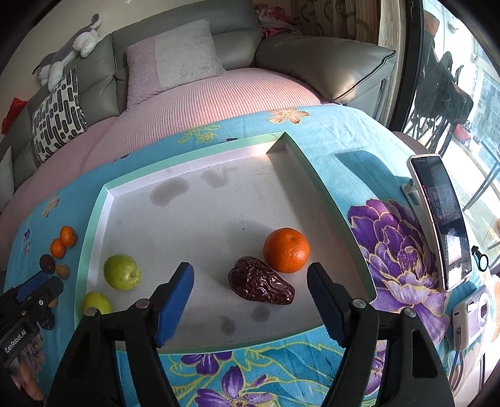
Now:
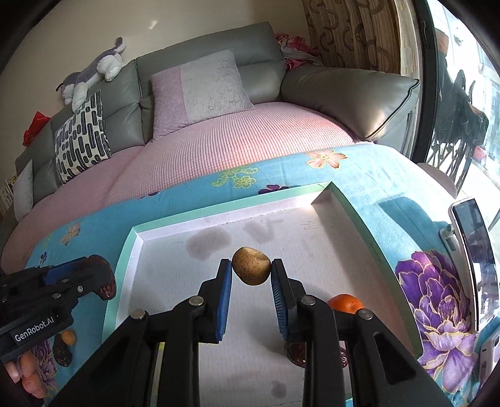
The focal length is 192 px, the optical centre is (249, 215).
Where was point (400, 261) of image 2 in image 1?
[353, 206]
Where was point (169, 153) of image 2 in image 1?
[141, 119]
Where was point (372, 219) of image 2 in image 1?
[326, 167]
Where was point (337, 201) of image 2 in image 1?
[290, 150]
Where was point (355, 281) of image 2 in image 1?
[304, 222]
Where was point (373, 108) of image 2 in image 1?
[343, 73]
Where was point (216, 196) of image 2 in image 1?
[180, 151]
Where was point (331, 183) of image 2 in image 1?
[285, 134]
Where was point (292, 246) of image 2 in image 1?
[244, 189]
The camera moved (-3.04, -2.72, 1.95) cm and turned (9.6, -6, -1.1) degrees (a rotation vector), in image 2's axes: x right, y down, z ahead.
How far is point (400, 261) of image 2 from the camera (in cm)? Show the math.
Same point in image 1: (353, 206)
Lens distortion: too large to triangulate
Depth ~ 16.0 cm
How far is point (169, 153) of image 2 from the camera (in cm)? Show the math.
Same point in image 1: (141, 119)
Lens distortion: too large to triangulate
Depth ~ 47.7 cm
